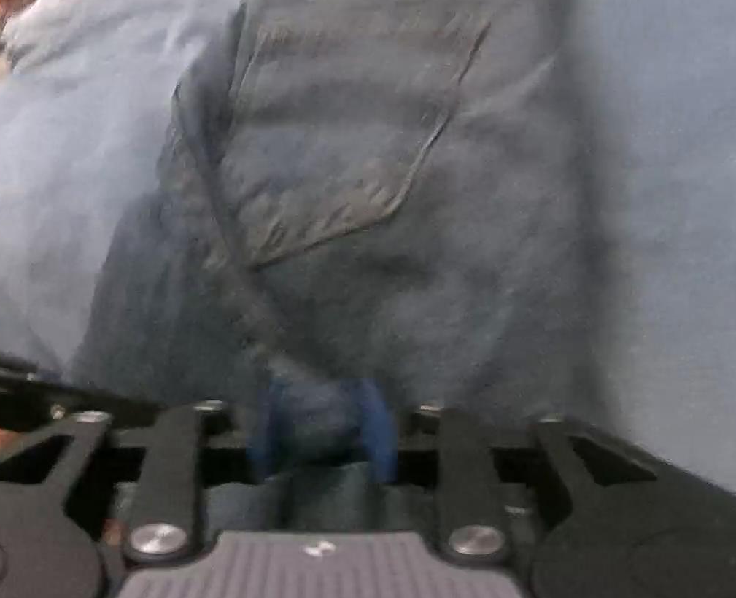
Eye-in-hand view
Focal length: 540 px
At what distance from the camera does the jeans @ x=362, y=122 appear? 0.205 metres or so.
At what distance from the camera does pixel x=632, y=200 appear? 0.159 metres or so.
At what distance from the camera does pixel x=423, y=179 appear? 0.183 metres or so.
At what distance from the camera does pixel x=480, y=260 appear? 0.169 metres or so.
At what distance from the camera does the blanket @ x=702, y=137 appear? 0.158 metres or so.
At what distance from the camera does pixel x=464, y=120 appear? 0.189 metres or so.
